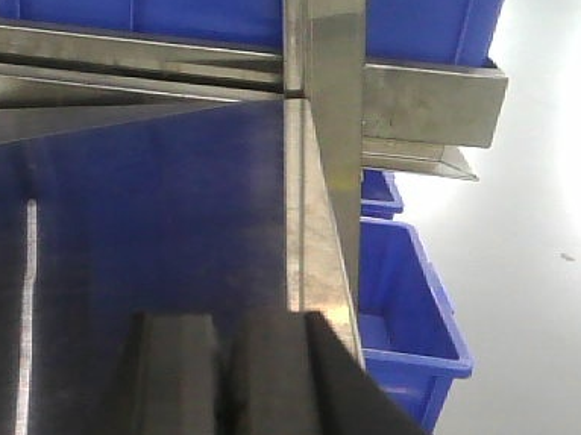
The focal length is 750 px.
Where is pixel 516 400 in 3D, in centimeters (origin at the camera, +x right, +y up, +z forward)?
(36.7, -29.8, 130.4)

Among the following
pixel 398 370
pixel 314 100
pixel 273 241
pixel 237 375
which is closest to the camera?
pixel 237 375

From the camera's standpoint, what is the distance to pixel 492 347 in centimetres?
141.9

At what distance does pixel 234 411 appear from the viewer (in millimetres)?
95

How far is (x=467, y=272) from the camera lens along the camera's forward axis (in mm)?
1624

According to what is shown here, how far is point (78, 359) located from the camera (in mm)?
304

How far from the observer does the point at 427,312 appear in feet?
3.423

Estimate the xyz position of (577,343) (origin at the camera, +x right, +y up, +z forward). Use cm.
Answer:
(51.1, -22.3, 143.1)

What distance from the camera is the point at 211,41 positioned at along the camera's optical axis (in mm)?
628

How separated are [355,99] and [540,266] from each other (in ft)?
3.797

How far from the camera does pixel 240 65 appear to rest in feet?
1.995

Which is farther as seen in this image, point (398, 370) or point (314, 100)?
point (398, 370)

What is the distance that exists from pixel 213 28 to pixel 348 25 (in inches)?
5.11

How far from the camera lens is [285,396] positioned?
97mm

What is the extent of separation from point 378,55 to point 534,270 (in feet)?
3.594

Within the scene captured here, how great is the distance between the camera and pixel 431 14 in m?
0.635

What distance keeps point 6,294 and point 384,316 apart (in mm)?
916

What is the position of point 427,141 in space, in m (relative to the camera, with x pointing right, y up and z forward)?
(0.119, 0.067, 0.670)

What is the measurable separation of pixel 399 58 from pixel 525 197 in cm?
133.0

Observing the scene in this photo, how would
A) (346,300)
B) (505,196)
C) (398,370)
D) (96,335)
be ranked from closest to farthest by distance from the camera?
(96,335) → (346,300) → (398,370) → (505,196)

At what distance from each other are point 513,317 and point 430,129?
36.31 inches

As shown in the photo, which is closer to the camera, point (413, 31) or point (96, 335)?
point (96, 335)

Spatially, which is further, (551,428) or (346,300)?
(551,428)
